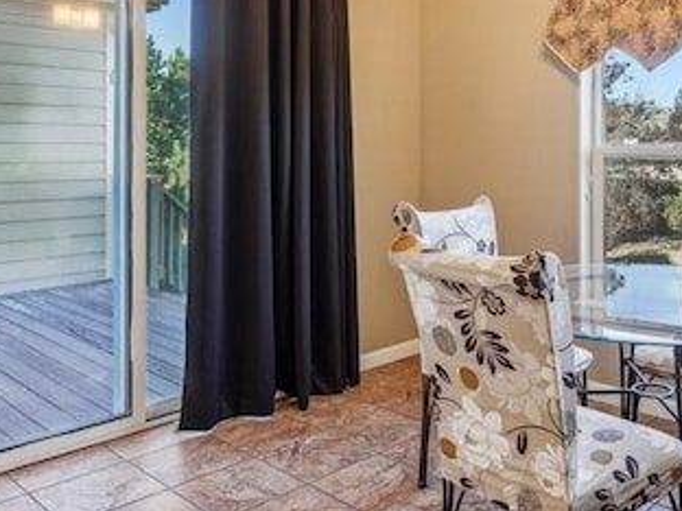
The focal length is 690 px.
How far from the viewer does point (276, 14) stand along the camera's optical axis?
10.5ft

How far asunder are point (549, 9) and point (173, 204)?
6.61 ft

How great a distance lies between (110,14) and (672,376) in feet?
8.87

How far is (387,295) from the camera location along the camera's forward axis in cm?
402

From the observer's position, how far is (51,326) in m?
3.24

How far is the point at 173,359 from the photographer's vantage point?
3.45 metres

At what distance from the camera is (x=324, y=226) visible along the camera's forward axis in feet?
11.5

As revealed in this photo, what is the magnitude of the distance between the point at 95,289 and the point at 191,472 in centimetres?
90

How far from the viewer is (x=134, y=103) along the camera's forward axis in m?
3.09

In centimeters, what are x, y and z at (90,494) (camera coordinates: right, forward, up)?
(-85, 277, -82)

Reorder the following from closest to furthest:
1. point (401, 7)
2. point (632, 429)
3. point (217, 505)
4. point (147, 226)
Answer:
point (632, 429)
point (217, 505)
point (147, 226)
point (401, 7)

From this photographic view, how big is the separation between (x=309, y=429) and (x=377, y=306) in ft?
3.16

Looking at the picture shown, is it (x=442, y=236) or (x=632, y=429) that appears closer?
(x=632, y=429)

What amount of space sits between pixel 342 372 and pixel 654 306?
1.90m

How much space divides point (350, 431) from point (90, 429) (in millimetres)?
1056

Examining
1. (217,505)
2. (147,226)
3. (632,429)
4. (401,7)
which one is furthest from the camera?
(401,7)

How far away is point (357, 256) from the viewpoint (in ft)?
12.5

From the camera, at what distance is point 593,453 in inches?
63.5

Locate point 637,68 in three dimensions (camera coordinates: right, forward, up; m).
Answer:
(1.42, 3.05, 0.90)

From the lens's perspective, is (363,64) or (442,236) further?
(363,64)

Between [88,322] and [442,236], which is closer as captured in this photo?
[442,236]

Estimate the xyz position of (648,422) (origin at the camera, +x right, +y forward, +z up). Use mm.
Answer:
(1380, 2996, -757)

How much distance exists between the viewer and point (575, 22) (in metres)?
3.06
